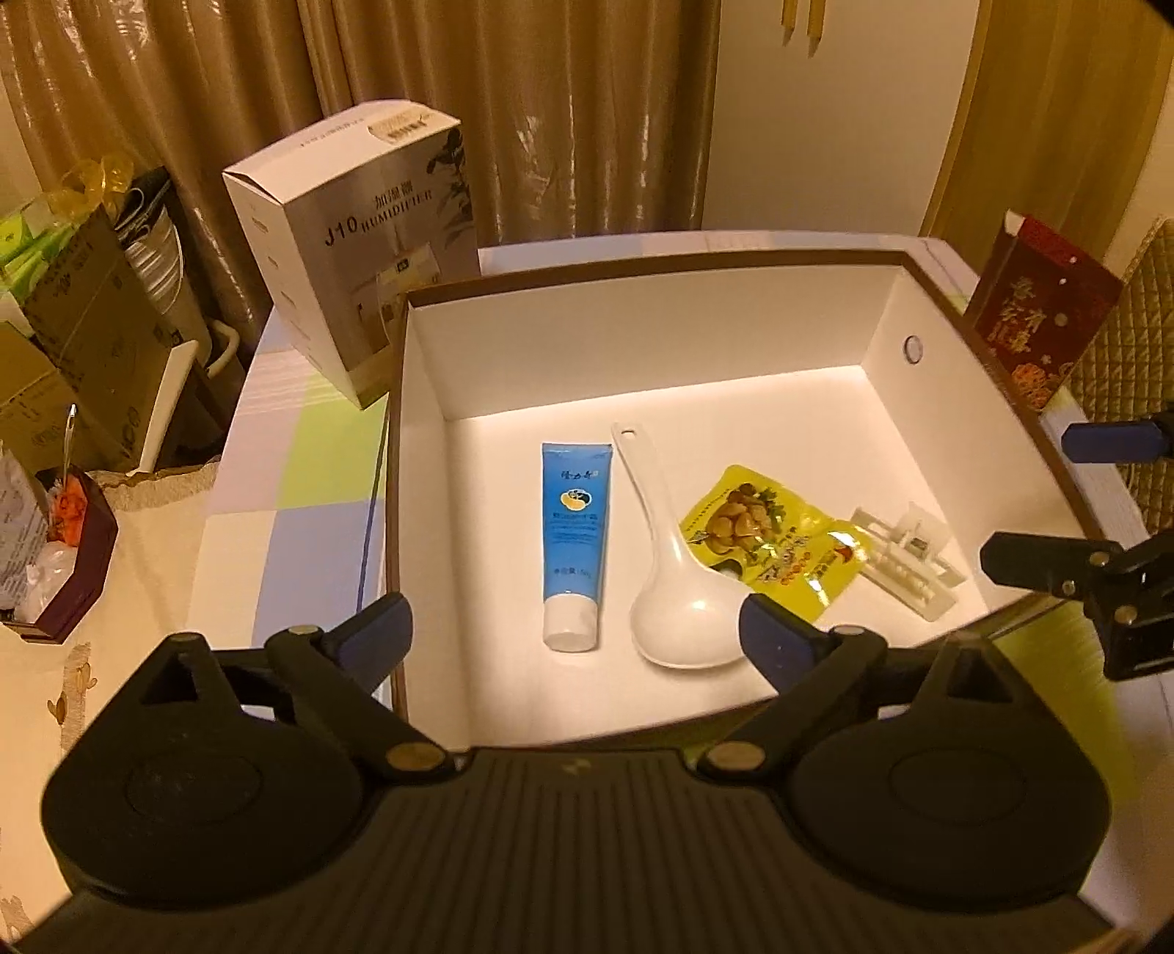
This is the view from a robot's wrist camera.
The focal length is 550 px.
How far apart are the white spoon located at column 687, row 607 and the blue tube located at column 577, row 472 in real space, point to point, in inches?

4.4 in or so.

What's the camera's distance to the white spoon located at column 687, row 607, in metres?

Depth: 0.284 m.

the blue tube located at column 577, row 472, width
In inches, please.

Around 1.3 in, I'd say.

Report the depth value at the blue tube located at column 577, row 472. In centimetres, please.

It's about 34.6 cm away.

